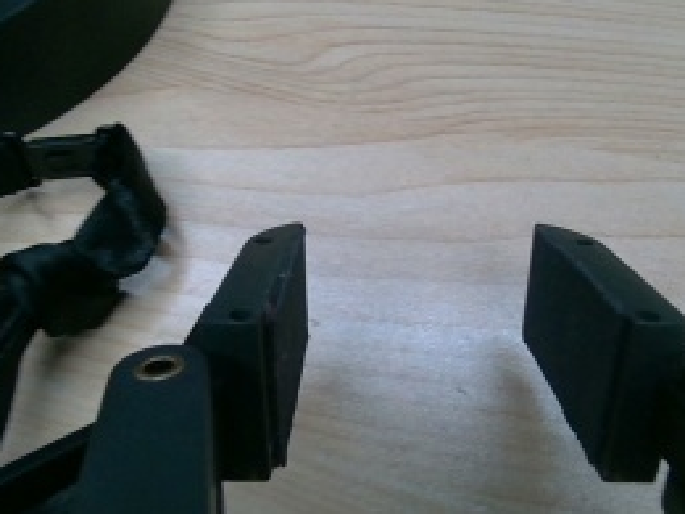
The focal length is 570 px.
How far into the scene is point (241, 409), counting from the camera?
Roughly 73 millimeters.

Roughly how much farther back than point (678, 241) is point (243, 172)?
By about 20 millimeters.

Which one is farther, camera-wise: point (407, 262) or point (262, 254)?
Point (407, 262) is deeper.

